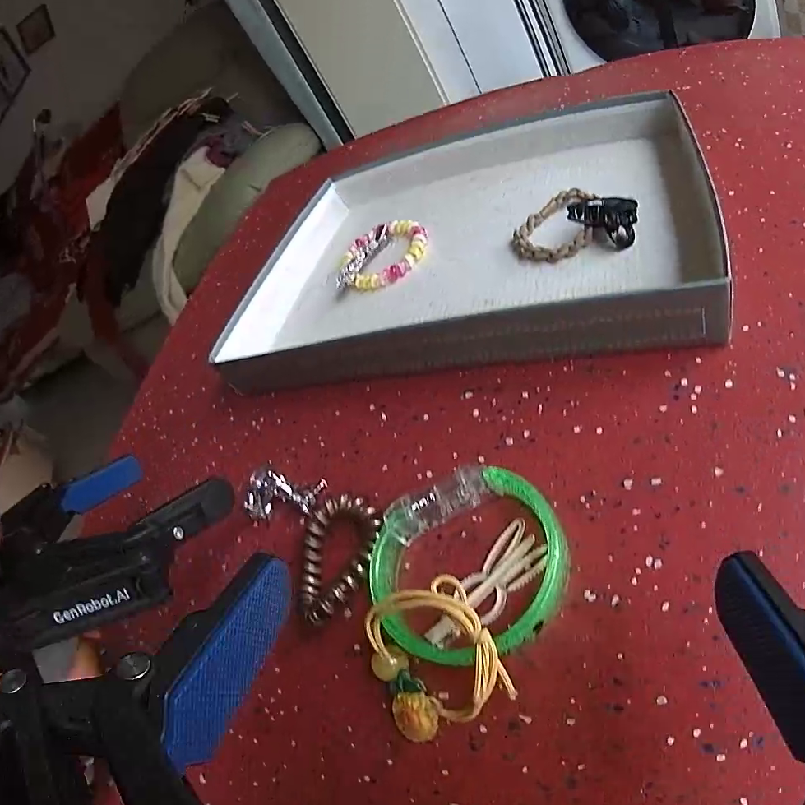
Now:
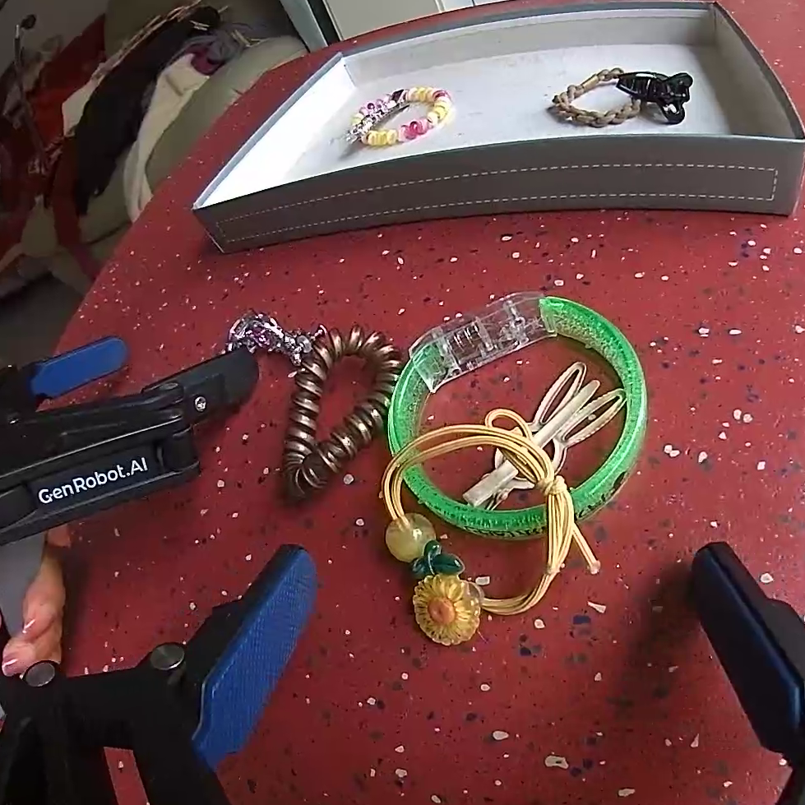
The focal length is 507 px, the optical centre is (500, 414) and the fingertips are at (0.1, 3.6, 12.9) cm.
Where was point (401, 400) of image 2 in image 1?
[379, 558]
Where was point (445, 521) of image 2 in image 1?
[412, 653]
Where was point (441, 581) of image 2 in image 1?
[409, 698]
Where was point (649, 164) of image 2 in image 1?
[583, 321]
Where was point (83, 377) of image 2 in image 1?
[108, 492]
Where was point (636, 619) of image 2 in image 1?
[555, 727]
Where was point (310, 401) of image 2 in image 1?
[314, 553]
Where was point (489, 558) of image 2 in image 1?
[447, 679]
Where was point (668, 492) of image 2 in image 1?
[584, 630]
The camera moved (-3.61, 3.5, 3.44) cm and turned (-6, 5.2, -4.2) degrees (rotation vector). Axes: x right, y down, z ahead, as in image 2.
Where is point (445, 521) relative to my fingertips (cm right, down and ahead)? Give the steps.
In image 1: (412, 653)
Lens distortion: too large to triangulate
Depth by eye ~ 14.0 cm
Right of the camera = (x - centre x) * depth / focal length = (445 - 500) * 14.0 / 507 = -1.5 cm
Down from the camera = (y - centre y) * depth / focal length = (521 - 414) * 14.0 / 507 = 3.0 cm
Offset = (right, down, depth) - fingertips = (-1.5, 3.0, 14.0) - (0.1, 3.6, 12.9) = (-1.6, -0.6, 1.1) cm
Would closing now pinch that exact spot? maybe
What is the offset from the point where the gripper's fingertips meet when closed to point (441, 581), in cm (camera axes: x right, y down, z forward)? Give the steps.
In image 1: (409, 698)
Lens distortion: too large to triangulate
Depth by eye ~ 12.0 cm
Right of the camera = (x - centre x) * depth / focal length = (441 - 500) * 12.0 / 507 = -1.4 cm
Down from the camera = (y - centre y) * depth / focal length = (581 - 414) * 12.0 / 507 = 4.0 cm
Offset = (right, down, depth) - fingertips = (-1.4, 4.0, 12.0) - (0.1, 3.6, 12.9) = (-1.5, 0.4, -0.9) cm
Would closing now pinch that exact spot? yes
